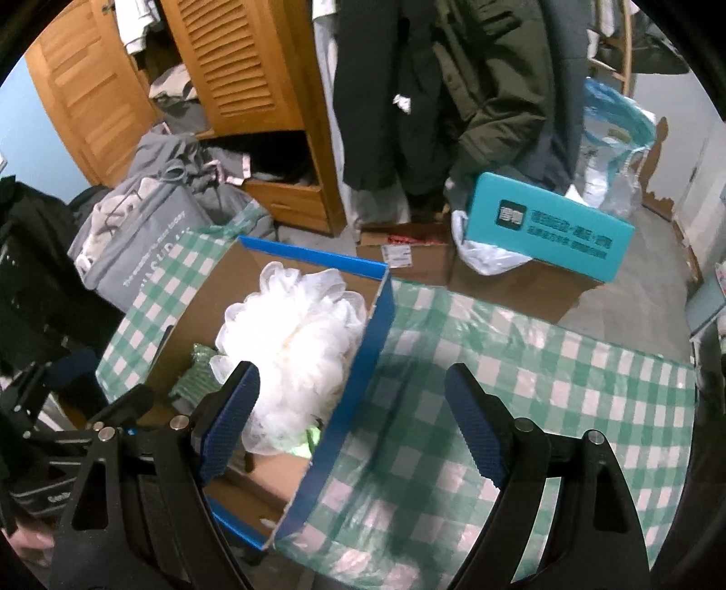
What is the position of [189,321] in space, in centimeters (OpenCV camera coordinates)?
(-20.8, 3.5, 31.8)

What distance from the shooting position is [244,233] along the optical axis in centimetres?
65.5

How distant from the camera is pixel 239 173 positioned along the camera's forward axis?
2.954ft

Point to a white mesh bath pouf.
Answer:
[300,327]

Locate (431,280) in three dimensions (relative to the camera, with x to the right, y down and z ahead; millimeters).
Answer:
(225, -38, 771)

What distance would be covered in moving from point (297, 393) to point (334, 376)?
0.111 feet

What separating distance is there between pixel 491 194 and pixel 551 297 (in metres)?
0.307

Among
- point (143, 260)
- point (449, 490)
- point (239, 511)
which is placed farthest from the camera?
point (143, 260)

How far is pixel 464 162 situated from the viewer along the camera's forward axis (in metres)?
0.418

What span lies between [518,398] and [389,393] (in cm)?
16.7

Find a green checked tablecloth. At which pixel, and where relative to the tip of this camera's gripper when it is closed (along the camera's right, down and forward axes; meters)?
(522, 386), offset (0.217, 0.082, 0.166)

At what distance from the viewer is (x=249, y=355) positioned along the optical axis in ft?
0.762

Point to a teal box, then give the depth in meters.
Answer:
(549, 227), 0.398 meters

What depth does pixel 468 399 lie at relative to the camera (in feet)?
0.286

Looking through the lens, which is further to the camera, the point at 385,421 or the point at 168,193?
the point at 168,193

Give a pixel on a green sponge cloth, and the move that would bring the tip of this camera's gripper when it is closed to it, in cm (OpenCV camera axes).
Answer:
[200, 377], offset (-17.1, 5.8, 14.3)

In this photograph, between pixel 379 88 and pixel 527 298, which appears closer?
pixel 379 88

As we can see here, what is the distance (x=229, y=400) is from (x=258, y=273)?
36.6 centimetres

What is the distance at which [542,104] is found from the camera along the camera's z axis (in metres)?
0.269

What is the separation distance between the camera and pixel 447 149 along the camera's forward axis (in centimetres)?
50.5

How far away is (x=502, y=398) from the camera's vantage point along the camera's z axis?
0.965ft
